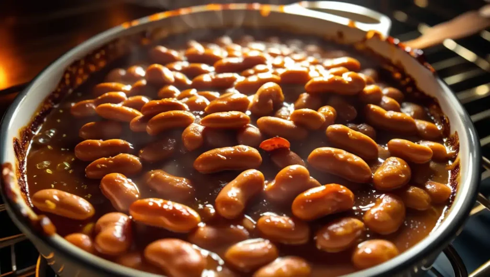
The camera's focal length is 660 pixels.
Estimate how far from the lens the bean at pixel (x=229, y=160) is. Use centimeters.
17.9
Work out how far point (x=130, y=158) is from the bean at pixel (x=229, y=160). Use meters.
0.028
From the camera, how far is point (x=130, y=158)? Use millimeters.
182
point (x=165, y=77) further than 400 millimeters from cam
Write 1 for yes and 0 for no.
0
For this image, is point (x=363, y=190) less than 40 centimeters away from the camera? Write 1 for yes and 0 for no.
1
